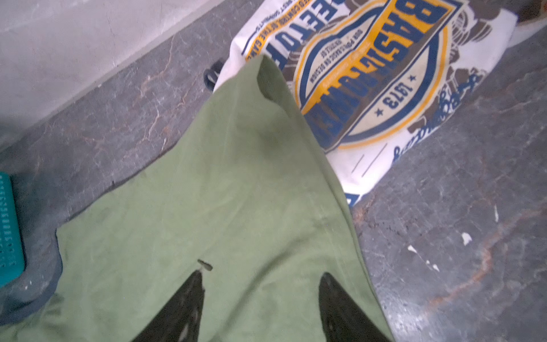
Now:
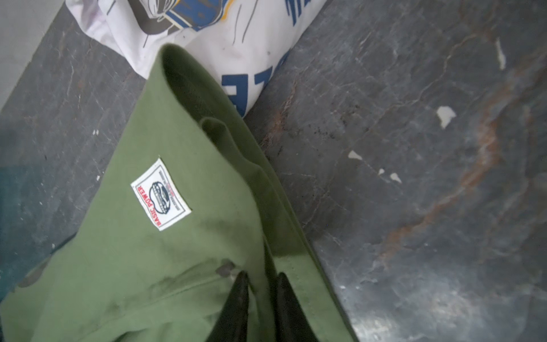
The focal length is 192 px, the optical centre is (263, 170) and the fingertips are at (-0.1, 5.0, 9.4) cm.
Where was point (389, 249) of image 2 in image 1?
[429, 309]
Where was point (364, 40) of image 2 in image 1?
[423, 180]
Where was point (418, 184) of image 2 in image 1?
[448, 274]
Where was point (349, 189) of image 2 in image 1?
[407, 269]
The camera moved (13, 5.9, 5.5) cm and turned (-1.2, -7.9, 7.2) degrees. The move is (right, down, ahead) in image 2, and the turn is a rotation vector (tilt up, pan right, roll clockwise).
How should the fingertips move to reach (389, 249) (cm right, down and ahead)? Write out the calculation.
In image 1: (429, 309)
Lens distortion: small
With the camera's turn undone = (429, 309) rotated by (1.2, 7.9, -7.2) degrees = (498, 297)
Shift in x = 498 − 389 = 109 px
Pixels from centre = 498 − 263 = 235 px
Depth = (focal length × move right − pixels from centre × move ahead) ÷ shift = (192 × 13 − 235 × 5.5) ÷ 109 = (2496 − 1292.5) ÷ 109 = 1203.5 ÷ 109 = 11.0 cm
Right of the camera ≈ 7.2 cm
Down from the camera ≈ 4.3 cm
Offset = (right, down, depth) − fingertips = (7.2, 4.3, 11.0) − (-0.1, 5.0, 9.4) = (7.3, -0.7, 1.6) cm
Between the fingers? no
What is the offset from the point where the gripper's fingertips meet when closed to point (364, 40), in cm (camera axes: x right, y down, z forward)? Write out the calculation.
In image 1: (423, 180)
Lens distortion: small
With the camera's turn undone = (423, 180) rotated by (1.2, 7.9, -7.2) degrees = (474, 152)
Shift in y = 152 − 40 = 112 px
Pixels from centre = 152 − 170 = -18 px
Depth = (focal length × move down − pixels from centre × move ahead) ÷ shift = (192 × 5.9 − (-18) × 5.5) ÷ 112 = (1132.8 − (-99)) ÷ 112 = 1231.8 ÷ 112 = 11.0 cm
Right of the camera ≈ 5.8 cm
Down from the camera ≈ -7.0 cm
Offset = (right, down, depth) − fingertips = (5.8, -7.0, 11.0) − (-0.1, 5.0, 9.4) = (5.9, -12.0, 1.6) cm
Between the fingers? no
